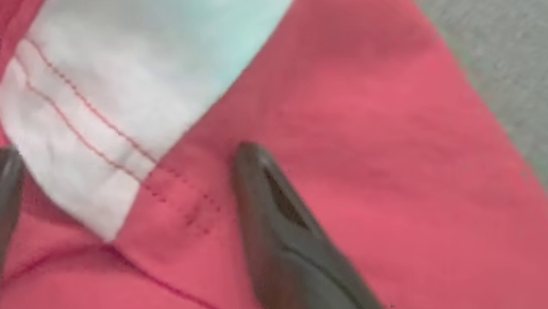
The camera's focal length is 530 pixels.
What's the camera depth reading for the spot at x=204, y=82? Tell me briefly.

3.8 inches from the camera.

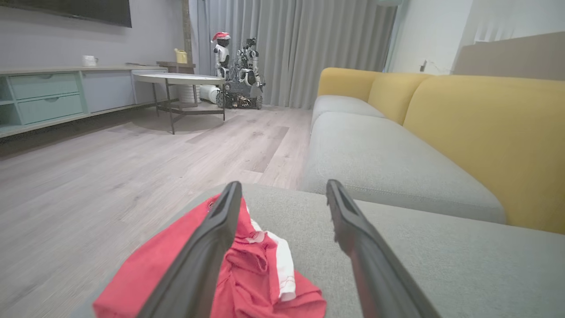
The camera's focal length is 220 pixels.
What's the camera depth reading for the spot at x=201, y=134? Tell me briefly.

76.0 inches from the camera.

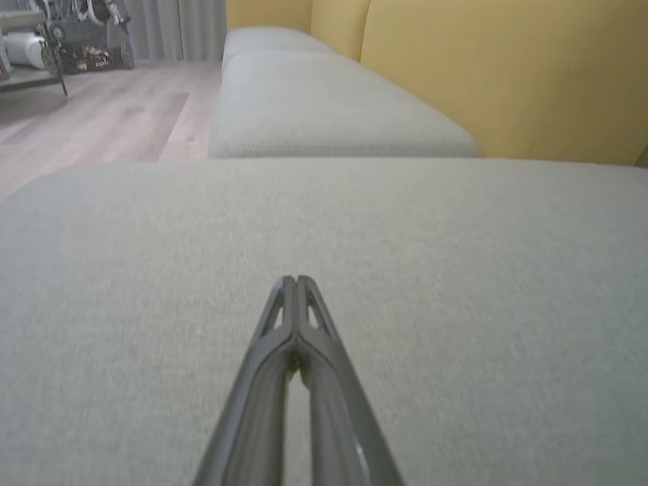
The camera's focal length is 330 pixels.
What's the camera depth reading for the spot at x=491, y=246? Tell me briefly.

12.1 inches from the camera.

